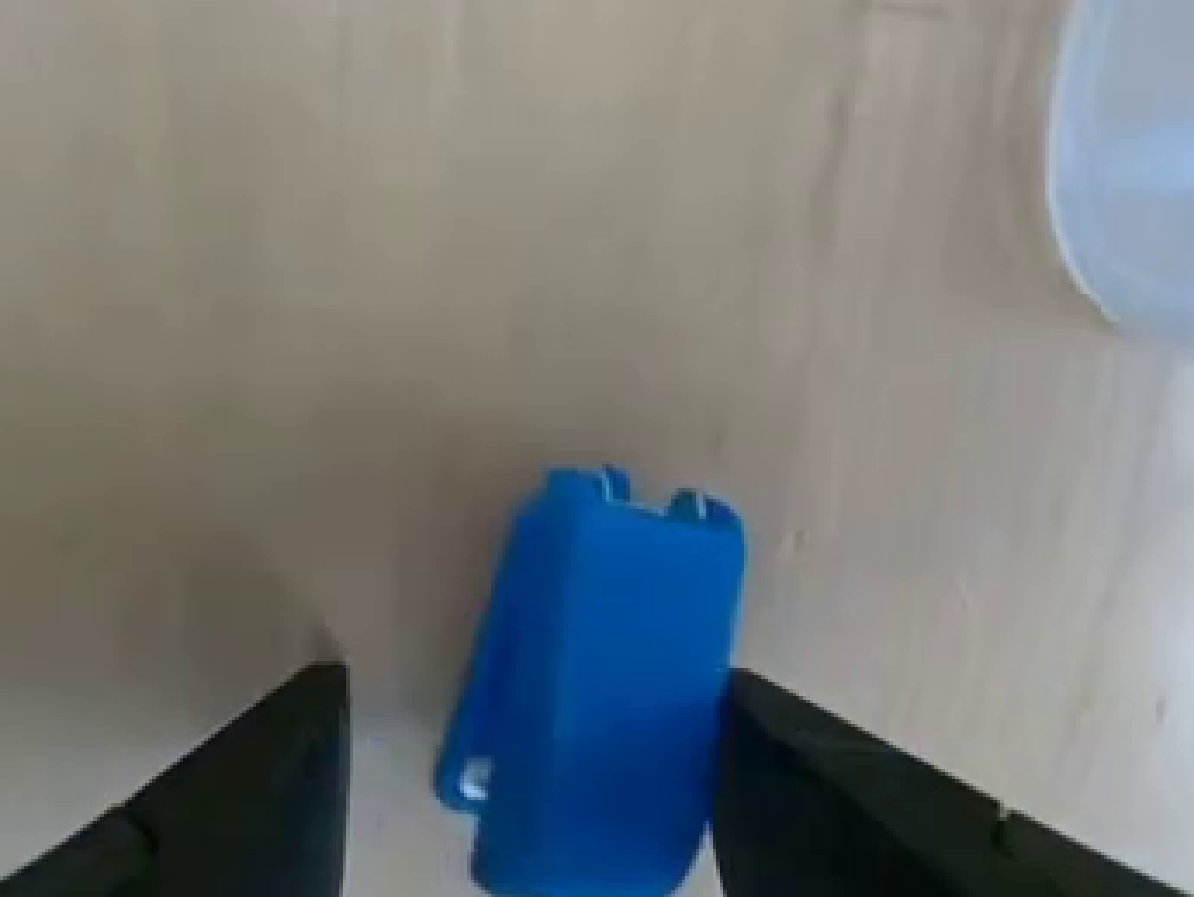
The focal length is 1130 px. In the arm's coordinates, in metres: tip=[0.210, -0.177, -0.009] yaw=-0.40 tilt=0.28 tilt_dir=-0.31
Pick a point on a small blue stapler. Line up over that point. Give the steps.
Small blue stapler: pixel (586, 722)
Where the gripper would land: (541, 716)
Error right in the image: about 0.000 m
Error up in the image: about 0.005 m
Image right, in the arm's axes = (cos(yaw), sin(yaw)) = (cos(-0.40), sin(-0.40)) = (0.921, -0.389)
Image up, in the arm's axes = (-sin(yaw), cos(yaw)) = (0.389, 0.921)
Move = error right * image right + error up * image up = 0.000 * (0.921, -0.389) + 0.005 * (0.389, 0.921) = (0.002, 0.005) m
Goal = tip + move = (0.210, -0.177) + (0.002, 0.005) = (0.212, -0.172) m
Distance to move = sqrt(0.002^2 + 0.005^2) = 0.005 m
Lined up before moving (within 0.02 m)? 0.005 < 0.02, so yes
